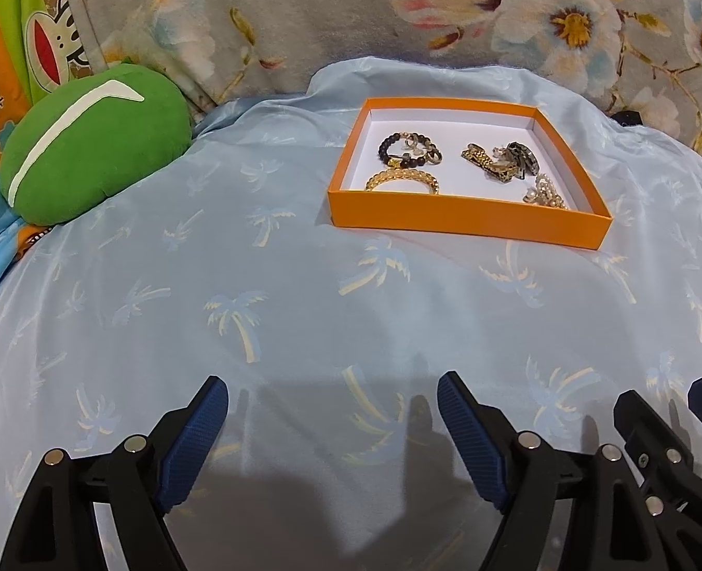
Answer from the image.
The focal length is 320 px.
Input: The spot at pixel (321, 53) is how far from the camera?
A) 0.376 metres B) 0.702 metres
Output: A
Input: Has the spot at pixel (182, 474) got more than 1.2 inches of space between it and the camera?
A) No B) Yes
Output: B
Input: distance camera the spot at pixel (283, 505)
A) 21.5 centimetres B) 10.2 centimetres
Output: B
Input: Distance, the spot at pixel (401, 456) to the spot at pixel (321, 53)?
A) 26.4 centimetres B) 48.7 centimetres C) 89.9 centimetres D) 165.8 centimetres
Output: B
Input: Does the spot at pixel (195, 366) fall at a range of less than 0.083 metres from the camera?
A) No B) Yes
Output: A
